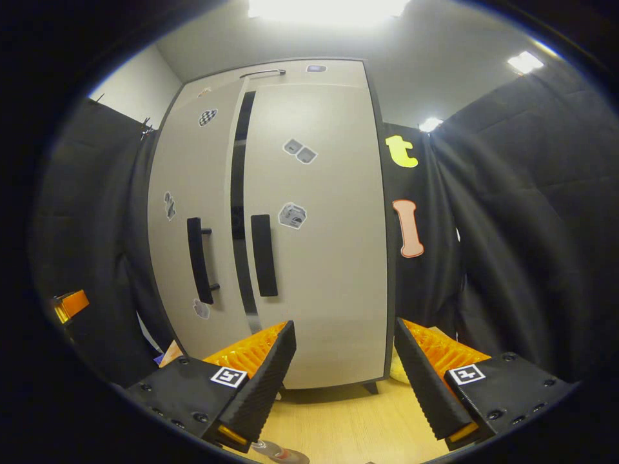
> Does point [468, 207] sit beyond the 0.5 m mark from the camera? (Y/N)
Y.
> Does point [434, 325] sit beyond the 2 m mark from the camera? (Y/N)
N.
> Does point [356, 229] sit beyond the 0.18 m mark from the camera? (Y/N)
Y.
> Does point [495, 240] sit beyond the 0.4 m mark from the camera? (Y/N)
Y.
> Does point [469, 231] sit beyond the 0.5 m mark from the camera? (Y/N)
Y.
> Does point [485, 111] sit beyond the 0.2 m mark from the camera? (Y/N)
Y.
